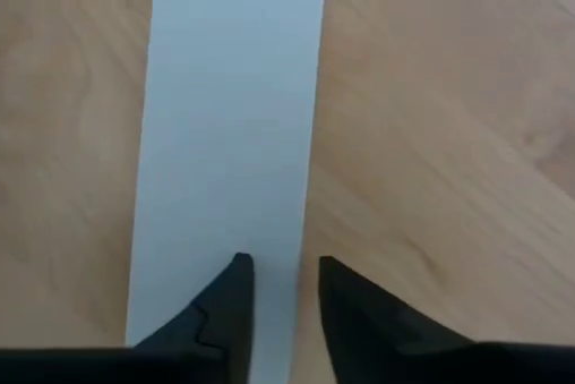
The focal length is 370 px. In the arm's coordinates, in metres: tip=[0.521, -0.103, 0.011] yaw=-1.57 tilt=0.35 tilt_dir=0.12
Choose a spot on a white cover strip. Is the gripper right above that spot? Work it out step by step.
White cover strip: pixel (234, 47)
Going straight down, the gripper lands at: (280, 264)
Offset right in the image ~ -0.014 m
Offset up in the image ~ 0.067 m
Image right, in the arm's axes = (cos(yaw), sin(yaw)) = (cos(-1.57), sin(-1.57)) = (0.001, -1.000)
Image up, in the arm's axes = (-sin(yaw), cos(yaw)) = (1.000, 0.001)
Move = offset right * image right + offset up * image up = -0.014 * (0.001, -1.000) + 0.067 * (1.000, 0.001) = (0.067, 0.014) m
New position = tip + move = (0.521, -0.103) + (0.067, 0.014) = (0.588, -0.089) m
Distance to move = sqrt(0.067**2 + 0.014**2) = 0.068 m
Lined up (within 0.02 m)? 0.068 >= 0.02, so no
